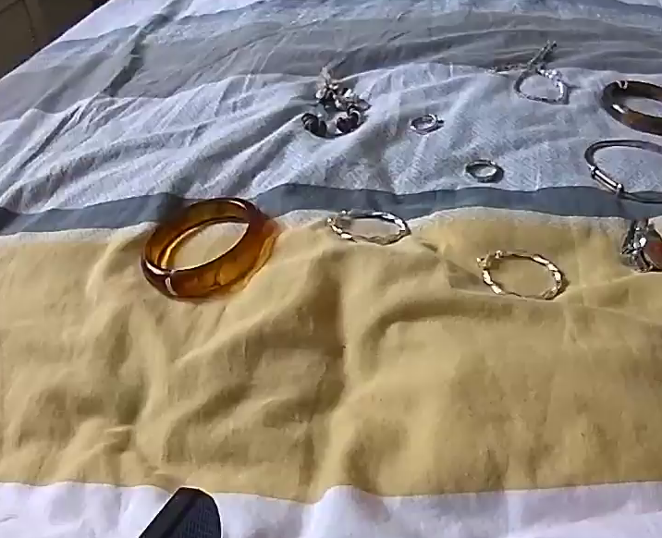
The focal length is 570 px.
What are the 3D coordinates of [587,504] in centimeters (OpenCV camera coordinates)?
(8.6, 8.1, 17.0)

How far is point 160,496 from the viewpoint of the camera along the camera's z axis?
212mm

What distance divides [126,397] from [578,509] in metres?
0.204

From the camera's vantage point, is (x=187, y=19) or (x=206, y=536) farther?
(x=187, y=19)

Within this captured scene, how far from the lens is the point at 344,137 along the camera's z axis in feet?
1.252

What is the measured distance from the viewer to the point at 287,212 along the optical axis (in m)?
0.332

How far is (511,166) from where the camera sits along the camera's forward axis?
0.334 meters

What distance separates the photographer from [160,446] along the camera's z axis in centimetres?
23.5

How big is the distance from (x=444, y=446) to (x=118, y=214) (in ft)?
0.877

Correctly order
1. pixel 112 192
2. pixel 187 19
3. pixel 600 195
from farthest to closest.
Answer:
pixel 187 19
pixel 112 192
pixel 600 195

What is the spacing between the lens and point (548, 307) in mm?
232

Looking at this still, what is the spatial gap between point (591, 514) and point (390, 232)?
0.598 feet

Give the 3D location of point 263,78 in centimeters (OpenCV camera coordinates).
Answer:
(-6.5, -16.7, 48.4)

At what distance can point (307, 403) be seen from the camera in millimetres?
235

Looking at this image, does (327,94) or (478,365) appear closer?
(478,365)

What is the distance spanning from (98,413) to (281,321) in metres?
0.102

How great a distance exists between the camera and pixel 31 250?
1.169ft
